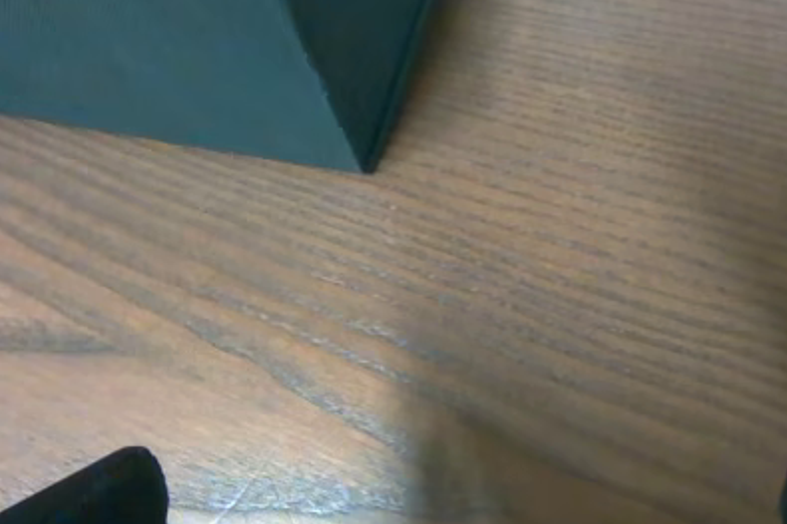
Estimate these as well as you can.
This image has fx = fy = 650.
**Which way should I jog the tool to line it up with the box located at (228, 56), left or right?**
left

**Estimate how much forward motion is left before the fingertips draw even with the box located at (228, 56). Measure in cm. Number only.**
8.7

